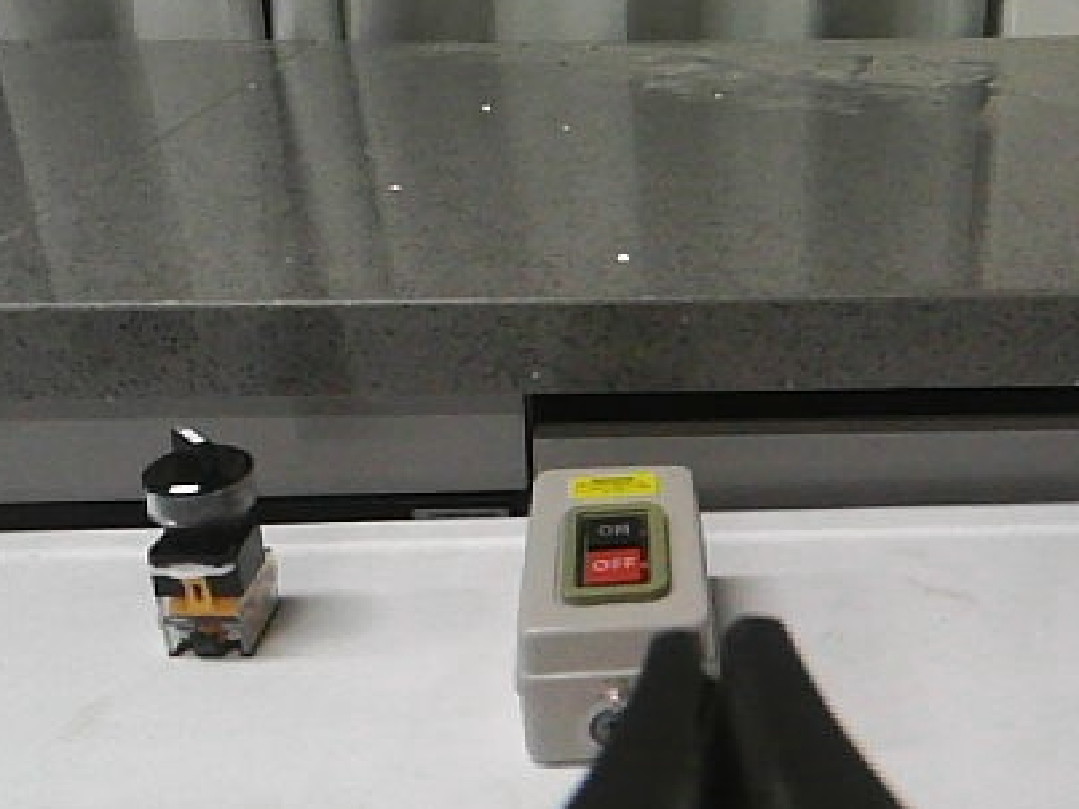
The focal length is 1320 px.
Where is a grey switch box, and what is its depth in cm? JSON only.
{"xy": [617, 577], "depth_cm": 40.1}
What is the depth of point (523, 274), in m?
0.529
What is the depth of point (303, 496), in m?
0.544
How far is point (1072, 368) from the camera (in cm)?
52.1
